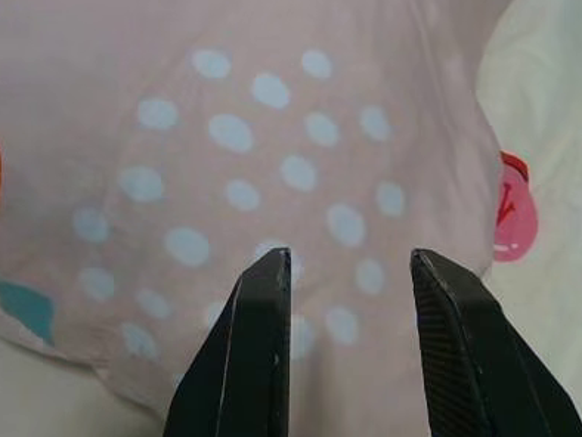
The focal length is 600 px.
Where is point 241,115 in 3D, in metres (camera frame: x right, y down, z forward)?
(-0.018, -0.037, 0.212)

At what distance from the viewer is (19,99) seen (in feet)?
0.723

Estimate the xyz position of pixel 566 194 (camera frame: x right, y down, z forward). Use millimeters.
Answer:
(164, -15, 346)

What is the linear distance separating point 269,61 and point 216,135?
0.036 meters

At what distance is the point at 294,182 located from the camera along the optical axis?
0.694ft

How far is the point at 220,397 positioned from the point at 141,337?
0.155 m

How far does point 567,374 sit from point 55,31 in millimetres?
276

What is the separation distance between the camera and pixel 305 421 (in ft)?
0.705

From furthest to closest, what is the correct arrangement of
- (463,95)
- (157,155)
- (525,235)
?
(525,235) > (463,95) > (157,155)

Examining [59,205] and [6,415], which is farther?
[6,415]

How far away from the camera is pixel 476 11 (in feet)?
1.137

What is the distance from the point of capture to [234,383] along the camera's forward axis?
76 millimetres

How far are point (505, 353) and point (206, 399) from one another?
0.130 feet

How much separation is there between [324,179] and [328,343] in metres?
0.059

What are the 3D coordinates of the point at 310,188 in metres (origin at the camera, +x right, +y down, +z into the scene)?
(0.007, -0.011, 0.213)

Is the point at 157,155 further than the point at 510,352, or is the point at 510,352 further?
the point at 157,155

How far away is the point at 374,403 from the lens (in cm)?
22.1

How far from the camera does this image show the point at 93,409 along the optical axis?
292 mm

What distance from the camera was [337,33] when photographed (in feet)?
0.759

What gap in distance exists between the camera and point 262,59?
21.9 centimetres

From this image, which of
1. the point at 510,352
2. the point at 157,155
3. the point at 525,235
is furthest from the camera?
the point at 525,235

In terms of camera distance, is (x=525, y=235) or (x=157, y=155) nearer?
(x=157, y=155)

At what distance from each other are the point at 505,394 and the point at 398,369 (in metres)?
0.156
